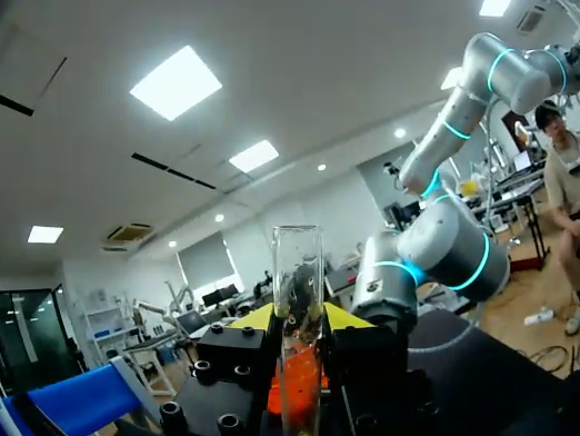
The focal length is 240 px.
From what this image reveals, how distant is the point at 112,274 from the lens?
3868 mm

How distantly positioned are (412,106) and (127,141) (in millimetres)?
4265

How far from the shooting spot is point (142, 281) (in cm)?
460.2

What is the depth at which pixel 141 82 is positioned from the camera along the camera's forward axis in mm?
1255

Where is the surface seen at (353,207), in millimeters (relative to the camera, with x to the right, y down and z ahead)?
(1406, -231, 5077)

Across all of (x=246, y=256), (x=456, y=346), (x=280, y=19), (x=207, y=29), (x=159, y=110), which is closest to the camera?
(x=456, y=346)

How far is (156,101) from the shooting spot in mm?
1500

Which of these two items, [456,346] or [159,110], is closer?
[456,346]

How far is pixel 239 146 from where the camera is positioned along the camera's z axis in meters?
2.838

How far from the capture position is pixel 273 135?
2.919 meters

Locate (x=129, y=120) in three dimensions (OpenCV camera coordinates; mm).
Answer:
(-1402, -839, 1575)

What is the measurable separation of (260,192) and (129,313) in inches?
147.83

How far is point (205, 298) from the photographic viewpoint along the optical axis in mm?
5456

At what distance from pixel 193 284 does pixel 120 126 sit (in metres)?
4.904

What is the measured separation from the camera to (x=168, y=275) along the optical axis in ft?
18.182

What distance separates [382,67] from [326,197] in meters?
3.297

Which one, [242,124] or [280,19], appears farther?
[242,124]

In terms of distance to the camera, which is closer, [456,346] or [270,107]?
[456,346]

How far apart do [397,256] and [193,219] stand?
4.283 m

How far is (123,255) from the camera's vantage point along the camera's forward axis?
4.277 meters

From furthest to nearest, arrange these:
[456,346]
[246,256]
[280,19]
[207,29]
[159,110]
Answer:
[246,256]
[159,110]
[280,19]
[207,29]
[456,346]

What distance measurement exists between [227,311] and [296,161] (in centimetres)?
359.3

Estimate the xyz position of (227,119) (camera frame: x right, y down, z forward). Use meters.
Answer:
(-0.659, -1.022, 2.252)
